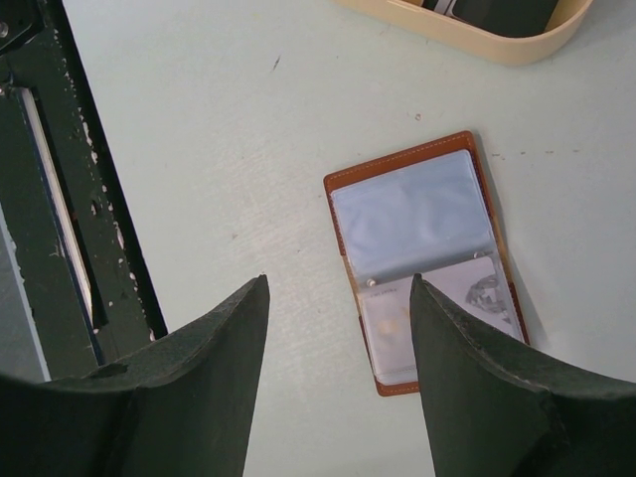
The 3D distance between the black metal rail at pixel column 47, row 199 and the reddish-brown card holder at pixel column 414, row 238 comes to 33cm.
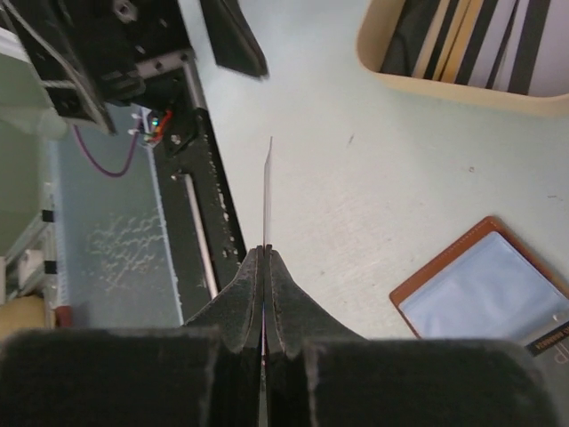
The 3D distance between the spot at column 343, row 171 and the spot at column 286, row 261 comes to 11cm.
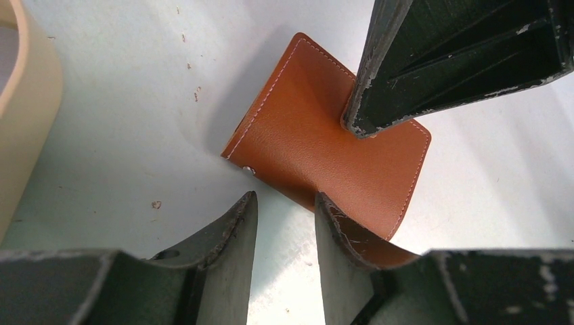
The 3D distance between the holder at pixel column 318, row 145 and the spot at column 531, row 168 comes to 22cm.
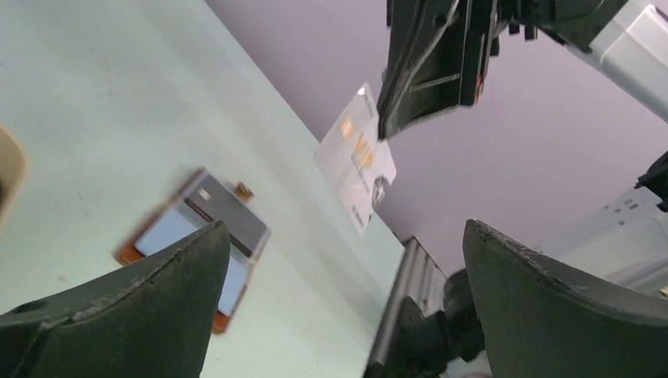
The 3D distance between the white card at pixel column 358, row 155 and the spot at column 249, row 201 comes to 27cm.
